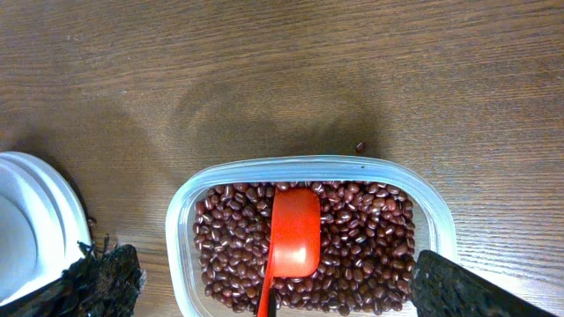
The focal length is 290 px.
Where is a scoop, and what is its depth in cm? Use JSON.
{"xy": [296, 210], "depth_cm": 16.2}
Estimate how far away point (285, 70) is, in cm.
21.8
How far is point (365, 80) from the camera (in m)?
0.20
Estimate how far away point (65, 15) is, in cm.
26.2
